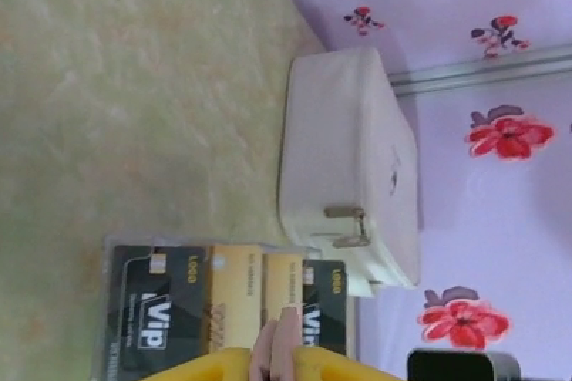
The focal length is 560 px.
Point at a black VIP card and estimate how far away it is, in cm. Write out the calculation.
Position in the image: (158, 283)
Opposite edges: (107, 317), (204, 320)
Span in pixels = sqrt((204 - 107)^2 + (320 - 317)^2) = 97 px
True span ≈ 5.5 cm
Distance = focal length * true span / span in pixels = 560 * 5.5 / 97 = 31.8 cm
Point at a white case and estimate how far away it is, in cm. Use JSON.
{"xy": [347, 165], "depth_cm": 54.0}
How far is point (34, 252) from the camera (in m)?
0.281
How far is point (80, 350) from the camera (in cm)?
30.2
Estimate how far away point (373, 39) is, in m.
0.787
